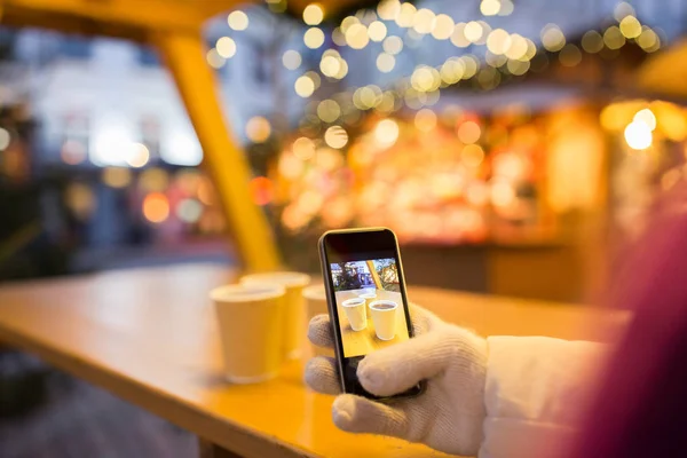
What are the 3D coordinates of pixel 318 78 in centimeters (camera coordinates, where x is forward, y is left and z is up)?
(537, 24, 146)

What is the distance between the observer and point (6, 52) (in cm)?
319

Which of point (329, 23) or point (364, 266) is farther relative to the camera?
point (329, 23)

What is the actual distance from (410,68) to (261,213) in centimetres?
336

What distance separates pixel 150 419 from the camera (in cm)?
264

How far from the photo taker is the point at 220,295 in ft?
2.42

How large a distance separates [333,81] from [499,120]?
1.65 meters

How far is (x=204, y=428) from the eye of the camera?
647 millimetres

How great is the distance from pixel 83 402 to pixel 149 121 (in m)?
7.10

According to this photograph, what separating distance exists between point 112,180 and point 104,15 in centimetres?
728

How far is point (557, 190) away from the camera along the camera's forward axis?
16.5 feet

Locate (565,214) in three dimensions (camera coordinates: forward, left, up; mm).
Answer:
(4547, -1824, 118)

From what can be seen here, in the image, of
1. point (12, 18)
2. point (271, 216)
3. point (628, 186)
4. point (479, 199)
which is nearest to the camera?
point (12, 18)

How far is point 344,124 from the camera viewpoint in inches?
200

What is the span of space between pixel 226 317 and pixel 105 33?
1590 mm

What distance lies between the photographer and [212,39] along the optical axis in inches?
184

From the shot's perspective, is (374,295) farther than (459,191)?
No

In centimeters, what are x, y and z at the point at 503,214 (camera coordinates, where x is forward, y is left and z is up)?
(498, -144, 13)

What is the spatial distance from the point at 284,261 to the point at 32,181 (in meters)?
1.88

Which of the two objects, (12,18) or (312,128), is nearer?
(12,18)

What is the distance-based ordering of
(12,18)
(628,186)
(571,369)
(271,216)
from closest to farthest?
(571,369)
(12,18)
(271,216)
(628,186)

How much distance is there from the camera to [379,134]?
228 inches

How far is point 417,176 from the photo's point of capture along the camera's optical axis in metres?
5.54
